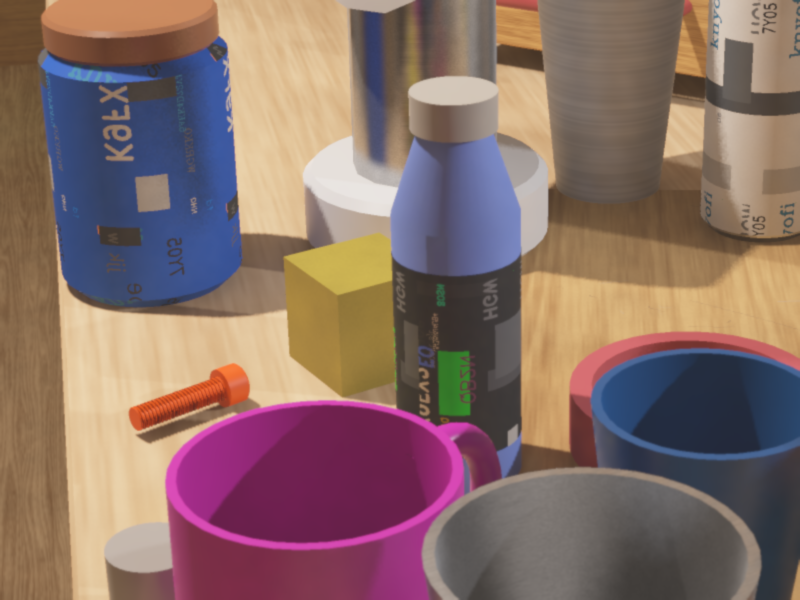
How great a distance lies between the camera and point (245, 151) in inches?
39.96

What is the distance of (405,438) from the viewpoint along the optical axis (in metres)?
0.569

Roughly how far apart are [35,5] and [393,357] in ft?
9.653

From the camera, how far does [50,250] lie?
2807mm

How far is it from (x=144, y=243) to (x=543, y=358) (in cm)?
17.8

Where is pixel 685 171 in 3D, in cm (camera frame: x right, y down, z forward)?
(14.3, -6.5, 97.1)

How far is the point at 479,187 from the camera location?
64.2cm

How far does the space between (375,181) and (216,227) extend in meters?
0.077

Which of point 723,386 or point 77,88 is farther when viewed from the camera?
point 77,88

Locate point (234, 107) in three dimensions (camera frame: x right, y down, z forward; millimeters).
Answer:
(-92, -108, 1080)

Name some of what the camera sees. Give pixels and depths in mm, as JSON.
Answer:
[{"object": "mug", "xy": [315, 499], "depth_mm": 589}, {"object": "bolt", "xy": [194, 397], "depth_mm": 741}]

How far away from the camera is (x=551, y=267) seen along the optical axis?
0.861 m

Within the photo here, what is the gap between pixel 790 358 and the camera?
2.363ft

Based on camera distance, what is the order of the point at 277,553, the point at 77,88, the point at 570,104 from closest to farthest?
1. the point at 277,553
2. the point at 77,88
3. the point at 570,104

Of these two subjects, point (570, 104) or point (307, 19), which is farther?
point (307, 19)

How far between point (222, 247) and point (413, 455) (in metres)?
0.295

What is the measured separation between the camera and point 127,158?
31.73 inches

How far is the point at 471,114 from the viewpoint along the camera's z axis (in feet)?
2.077
